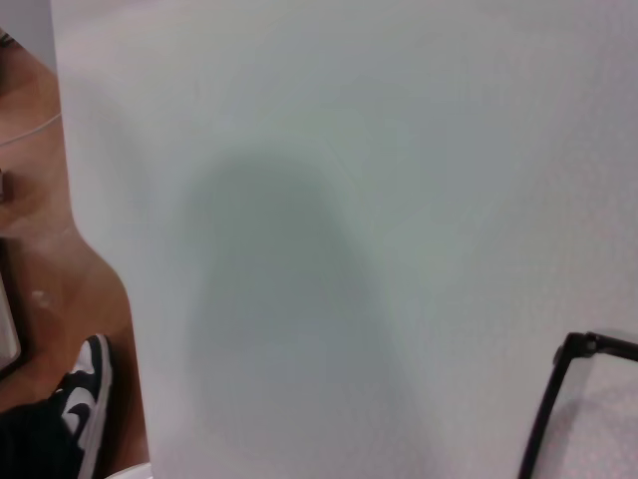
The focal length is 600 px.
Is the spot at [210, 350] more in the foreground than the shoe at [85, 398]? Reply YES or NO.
YES
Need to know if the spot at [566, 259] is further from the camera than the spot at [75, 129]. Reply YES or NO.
NO
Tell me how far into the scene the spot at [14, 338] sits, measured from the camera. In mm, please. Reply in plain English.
About 1296 mm.
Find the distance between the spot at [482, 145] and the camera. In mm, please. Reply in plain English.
It's about 240 mm away.
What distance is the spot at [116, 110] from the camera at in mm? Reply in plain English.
The depth is 312 mm.
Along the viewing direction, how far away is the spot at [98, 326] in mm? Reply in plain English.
About 1261 mm from the camera.
